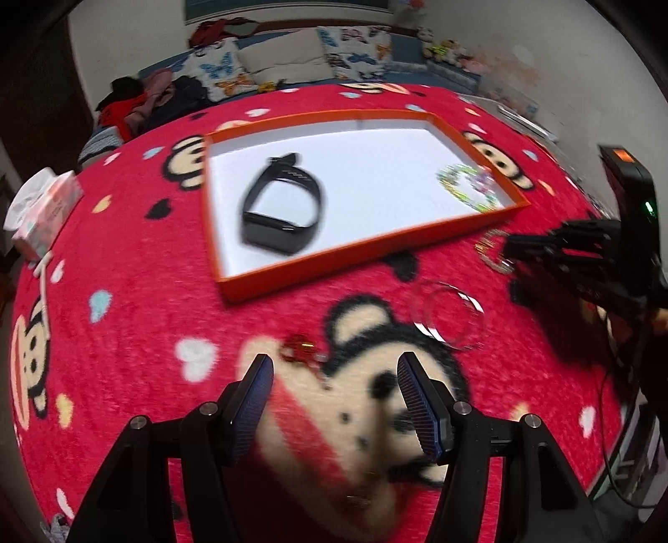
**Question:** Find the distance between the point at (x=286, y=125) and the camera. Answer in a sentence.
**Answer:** It's roughly 0.243 m from the lens.

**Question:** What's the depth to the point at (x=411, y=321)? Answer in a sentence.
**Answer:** Its depth is about 0.166 m.

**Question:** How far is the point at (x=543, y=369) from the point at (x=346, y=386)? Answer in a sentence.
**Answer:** That's roughly 0.164 m.

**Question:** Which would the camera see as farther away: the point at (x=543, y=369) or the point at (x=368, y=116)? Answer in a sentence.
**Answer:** The farther one is the point at (x=368, y=116).

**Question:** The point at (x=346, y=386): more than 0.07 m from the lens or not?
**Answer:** yes

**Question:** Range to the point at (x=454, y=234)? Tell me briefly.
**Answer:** Somewhere near 0.204 m.

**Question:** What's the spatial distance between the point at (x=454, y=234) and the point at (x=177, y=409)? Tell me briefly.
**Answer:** Estimated: 0.251 m.

